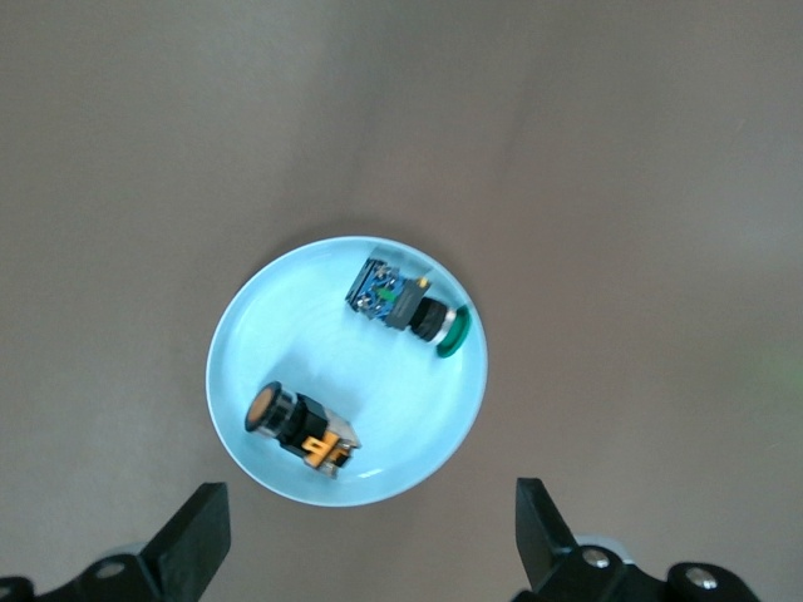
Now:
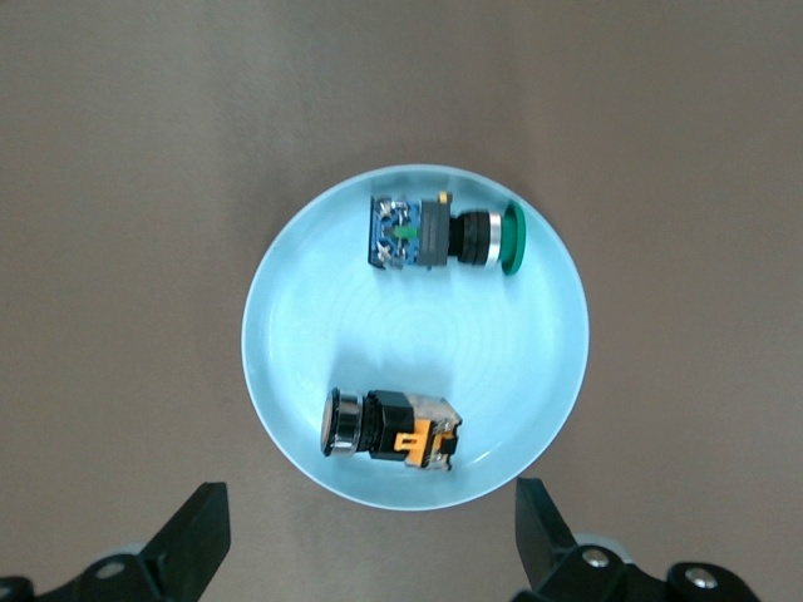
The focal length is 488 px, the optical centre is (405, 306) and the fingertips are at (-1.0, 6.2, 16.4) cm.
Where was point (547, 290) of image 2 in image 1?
[459, 376]
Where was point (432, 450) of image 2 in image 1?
[327, 459]
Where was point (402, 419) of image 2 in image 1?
[318, 427]
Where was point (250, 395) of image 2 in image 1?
[208, 358]
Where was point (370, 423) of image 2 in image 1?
[294, 420]
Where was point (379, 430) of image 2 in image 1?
[298, 429]
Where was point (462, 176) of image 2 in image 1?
[441, 273]
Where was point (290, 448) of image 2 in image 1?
[217, 411]
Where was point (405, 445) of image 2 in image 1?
[312, 448]
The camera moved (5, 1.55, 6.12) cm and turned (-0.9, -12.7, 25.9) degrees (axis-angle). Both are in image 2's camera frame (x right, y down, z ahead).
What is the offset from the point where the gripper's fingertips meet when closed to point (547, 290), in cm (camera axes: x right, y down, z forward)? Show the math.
Same point in image 1: (459, 376)
Lens distortion: small
Corrected for the turn = (459, 376) rotated by (0.9, 12.7, -25.9) degrees = (595, 315)
Disparity in x = 595 - 547 = 48 px
Pixels from centre = 595 - 405 = 190 px
Depth = (focal length * move right - pixels from centre * move ahead) / disparity = (488 * 5 - 190 * 6.12) / 48 = (2440 - 1162.8) / 48 = 1277.2 / 48 = 26.6 cm
Right of the camera = (x - centre x) * depth / focal length = (547 - 405) * 26.6 / 488 = 7.7 cm
Down from the camera = (y - centre y) * depth / focal length = (290 - 306) * 26.6 / 488 = -0.9 cm
Offset = (right, down, depth) - fingertips = (7.7, -0.9, 26.6) - (-1.0, 6.2, 16.4) = (8.7, -7.1, 10.2) cm
Would closing now pinch that exact spot? no
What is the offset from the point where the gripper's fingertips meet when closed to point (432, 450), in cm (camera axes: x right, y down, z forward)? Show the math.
Same point in image 1: (327, 459)
Lens distortion: small
Corrected for the turn = (327, 459) rotated by (0.9, 12.7, -25.9) degrees = (505, 446)
Disparity in x = 505 - 432 = 73 px
Pixels from centre = 505 - 405 = 100 px
Depth = (focal length * move right - pixels from centre * move ahead) / disparity = (488 * 5 - 100 * 6.12) / 73 = (2440 - 612) / 73 = 1828 / 73 = 25.0 cm
Right of the camera = (x - centre x) * depth / focal length = (432 - 405) * 25.0 / 488 = 1.4 cm
Down from the camera = (y - centre y) * depth / focal length = (450 - 306) * 25.0 / 488 = 7.4 cm
Offset = (right, down, depth) - fingertips = (1.4, 7.4, 25.0) - (-1.0, 6.2, 16.4) = (2.4, 1.2, 8.6) cm
Would closing now pinch that exact spot? no
